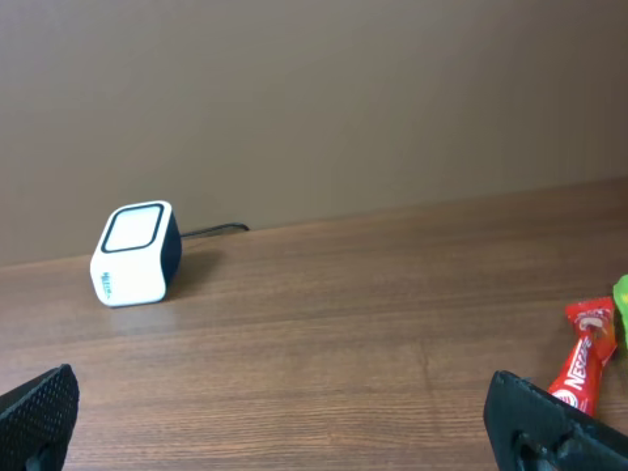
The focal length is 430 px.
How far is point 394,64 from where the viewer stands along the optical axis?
0.539 metres

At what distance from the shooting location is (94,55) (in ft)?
1.716

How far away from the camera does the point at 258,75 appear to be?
1.773 feet

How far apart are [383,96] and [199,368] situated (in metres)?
0.398

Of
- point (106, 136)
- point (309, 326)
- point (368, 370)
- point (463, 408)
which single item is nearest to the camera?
point (463, 408)

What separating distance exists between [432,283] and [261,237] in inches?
10.26

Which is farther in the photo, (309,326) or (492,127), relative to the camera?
(492,127)

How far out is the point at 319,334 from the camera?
40.8cm

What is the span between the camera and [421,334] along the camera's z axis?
0.388m

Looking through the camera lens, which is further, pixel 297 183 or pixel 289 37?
pixel 297 183

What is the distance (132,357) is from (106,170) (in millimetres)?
309

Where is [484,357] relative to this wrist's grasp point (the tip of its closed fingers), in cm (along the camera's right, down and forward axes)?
(14.4, 6.4, 25.8)

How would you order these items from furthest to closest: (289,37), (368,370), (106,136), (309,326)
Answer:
(106,136)
(289,37)
(309,326)
(368,370)

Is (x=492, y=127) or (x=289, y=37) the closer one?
(x=289, y=37)

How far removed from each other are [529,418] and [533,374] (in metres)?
0.288

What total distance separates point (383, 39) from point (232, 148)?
9.41 inches

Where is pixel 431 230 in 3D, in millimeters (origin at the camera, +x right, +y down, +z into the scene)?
(150, -6, 562)

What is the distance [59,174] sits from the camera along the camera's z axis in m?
0.596

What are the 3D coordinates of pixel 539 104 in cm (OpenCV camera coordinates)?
(28.8, -16.9, 56.4)

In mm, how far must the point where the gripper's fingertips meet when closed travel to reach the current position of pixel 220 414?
272

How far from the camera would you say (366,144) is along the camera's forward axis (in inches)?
23.01

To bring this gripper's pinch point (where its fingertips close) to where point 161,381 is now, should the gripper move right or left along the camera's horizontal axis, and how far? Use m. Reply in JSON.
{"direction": "left", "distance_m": 0.131}

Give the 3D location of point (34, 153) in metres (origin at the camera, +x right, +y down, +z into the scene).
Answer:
(-0.405, -0.119, 0.581)

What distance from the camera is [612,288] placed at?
410 millimetres

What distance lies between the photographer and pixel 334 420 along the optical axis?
315 millimetres

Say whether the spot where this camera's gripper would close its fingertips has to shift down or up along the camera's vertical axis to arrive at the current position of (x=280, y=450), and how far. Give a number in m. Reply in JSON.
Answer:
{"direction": "down", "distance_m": 0.117}

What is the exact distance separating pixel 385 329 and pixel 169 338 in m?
0.220
